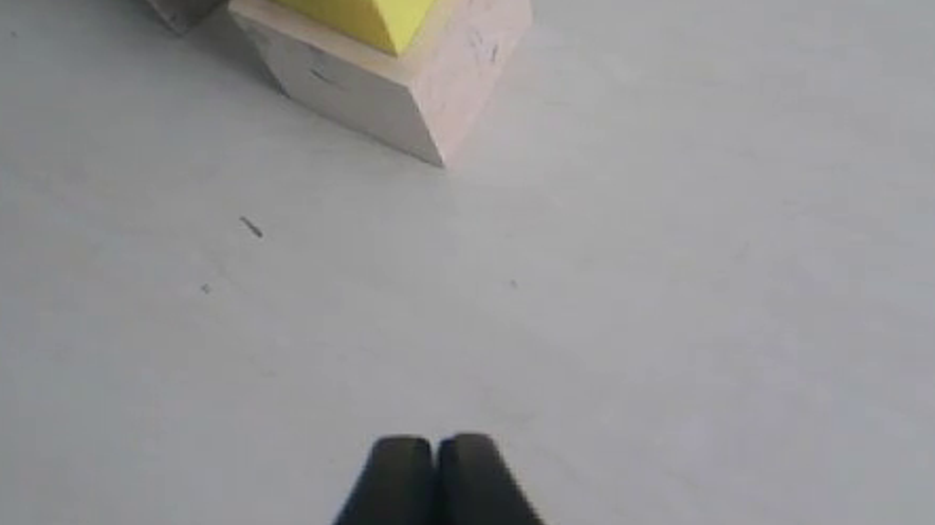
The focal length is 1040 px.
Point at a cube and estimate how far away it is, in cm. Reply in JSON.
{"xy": [417, 100], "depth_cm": 37.6}
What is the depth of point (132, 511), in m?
0.414
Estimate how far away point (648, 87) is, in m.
0.429
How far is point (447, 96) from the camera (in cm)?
40.0
